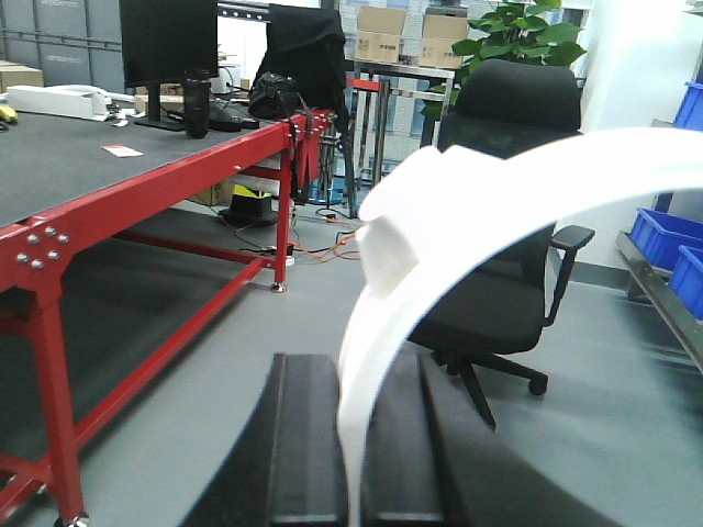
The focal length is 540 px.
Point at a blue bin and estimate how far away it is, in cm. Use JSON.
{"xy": [687, 279], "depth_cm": 196.7}
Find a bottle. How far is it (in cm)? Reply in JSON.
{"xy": [196, 82], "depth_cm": 174.9}
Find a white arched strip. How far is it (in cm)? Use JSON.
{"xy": [423, 238], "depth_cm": 9.0}
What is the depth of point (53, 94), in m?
1.913
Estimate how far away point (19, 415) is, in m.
1.543
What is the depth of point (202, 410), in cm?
171.7
